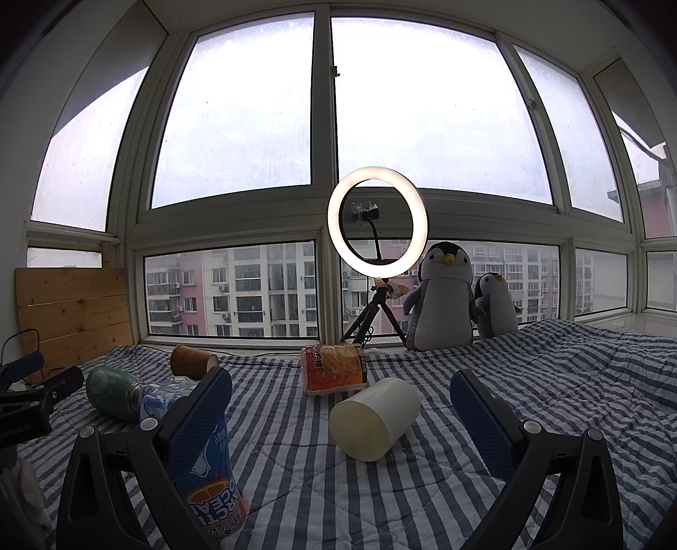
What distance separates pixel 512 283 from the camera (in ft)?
2.473

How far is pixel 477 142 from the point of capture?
715 mm

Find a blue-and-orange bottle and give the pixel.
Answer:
[207,474]

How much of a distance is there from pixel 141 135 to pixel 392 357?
1165mm

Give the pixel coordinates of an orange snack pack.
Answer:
[334, 368]

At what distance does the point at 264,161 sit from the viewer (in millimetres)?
693

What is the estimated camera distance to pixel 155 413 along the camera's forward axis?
0.372 ft

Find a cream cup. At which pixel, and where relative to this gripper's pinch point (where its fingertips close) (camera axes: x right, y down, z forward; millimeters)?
(375,417), offset (33, 81, 97)

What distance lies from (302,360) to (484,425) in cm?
35.9

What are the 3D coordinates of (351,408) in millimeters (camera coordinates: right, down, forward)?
(12, 115, 242)

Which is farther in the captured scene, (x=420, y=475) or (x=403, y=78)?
(x=403, y=78)

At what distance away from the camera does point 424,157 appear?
2.365ft

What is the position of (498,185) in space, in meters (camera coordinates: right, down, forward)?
(0.553, -0.376, 0.728)

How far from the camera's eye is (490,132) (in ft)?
2.331

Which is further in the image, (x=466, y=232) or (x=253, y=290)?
(x=253, y=290)

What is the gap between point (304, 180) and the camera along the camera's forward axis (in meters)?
0.697

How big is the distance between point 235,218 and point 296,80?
54.3 cm

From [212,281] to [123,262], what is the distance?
0.366 m

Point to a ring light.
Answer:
(377, 229)

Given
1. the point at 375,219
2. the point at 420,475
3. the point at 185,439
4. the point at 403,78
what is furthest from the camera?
the point at 403,78

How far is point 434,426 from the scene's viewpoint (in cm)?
28.5
